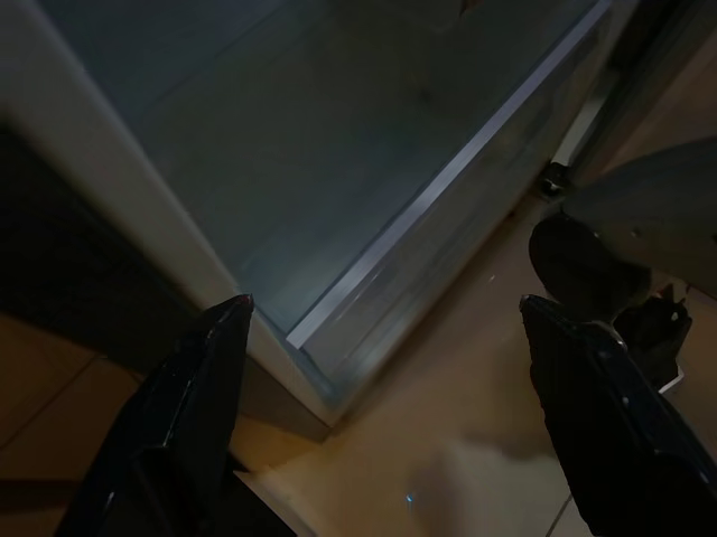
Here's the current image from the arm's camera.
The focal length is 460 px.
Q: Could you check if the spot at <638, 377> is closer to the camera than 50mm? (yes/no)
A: No.
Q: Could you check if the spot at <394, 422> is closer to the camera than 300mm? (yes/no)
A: No.
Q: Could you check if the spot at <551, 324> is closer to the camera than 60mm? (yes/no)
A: No.
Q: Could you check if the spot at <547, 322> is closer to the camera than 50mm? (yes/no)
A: No.
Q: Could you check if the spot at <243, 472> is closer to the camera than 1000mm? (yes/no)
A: Yes.
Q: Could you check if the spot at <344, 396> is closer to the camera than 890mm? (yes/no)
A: Yes.
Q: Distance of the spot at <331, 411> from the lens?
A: About 500mm.
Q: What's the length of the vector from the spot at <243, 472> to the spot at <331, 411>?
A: About 200mm.
